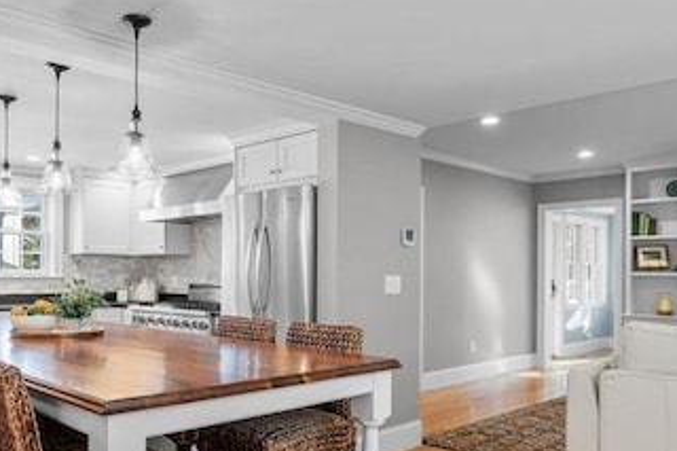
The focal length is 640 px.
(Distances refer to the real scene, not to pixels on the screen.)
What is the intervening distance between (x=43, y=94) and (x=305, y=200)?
1.75m

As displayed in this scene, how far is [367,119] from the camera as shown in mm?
4402

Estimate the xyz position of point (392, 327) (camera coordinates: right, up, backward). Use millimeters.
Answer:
(366, -727, -4549)

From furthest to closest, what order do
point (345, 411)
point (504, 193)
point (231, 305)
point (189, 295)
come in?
point (504, 193), point (189, 295), point (231, 305), point (345, 411)

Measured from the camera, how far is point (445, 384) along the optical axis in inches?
267

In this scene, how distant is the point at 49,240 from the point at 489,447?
4646mm

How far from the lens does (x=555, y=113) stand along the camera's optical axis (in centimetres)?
506

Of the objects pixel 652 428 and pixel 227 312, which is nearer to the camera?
pixel 652 428

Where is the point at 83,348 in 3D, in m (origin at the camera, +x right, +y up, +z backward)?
(-1.08, -0.52, -2.59)

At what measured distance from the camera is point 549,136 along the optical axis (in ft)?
19.5

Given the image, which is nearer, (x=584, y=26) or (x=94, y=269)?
(x=584, y=26)

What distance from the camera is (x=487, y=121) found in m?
5.26

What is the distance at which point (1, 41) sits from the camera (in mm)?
2703

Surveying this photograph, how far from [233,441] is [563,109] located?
368 centimetres

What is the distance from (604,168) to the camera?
7685 millimetres

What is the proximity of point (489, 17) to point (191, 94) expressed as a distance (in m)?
1.60

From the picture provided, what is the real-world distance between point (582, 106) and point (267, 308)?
2687mm

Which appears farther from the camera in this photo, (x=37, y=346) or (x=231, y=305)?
(x=231, y=305)

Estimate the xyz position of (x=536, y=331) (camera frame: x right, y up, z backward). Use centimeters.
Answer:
(245, -135, -826)

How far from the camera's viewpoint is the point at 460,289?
713 centimetres

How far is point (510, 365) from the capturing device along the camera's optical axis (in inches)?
307

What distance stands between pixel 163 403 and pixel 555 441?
3771mm

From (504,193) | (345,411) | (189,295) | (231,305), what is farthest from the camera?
(504,193)
